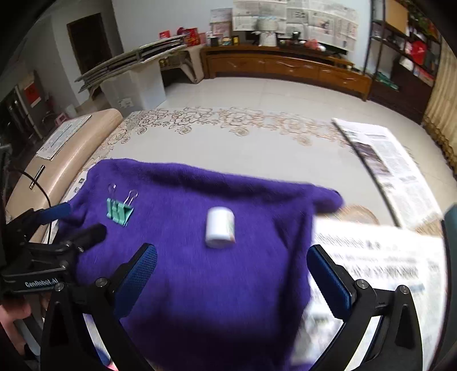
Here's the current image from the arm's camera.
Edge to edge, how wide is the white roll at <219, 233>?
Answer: 1 inch
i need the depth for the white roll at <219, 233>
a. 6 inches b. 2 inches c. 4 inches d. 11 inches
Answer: a. 6 inches
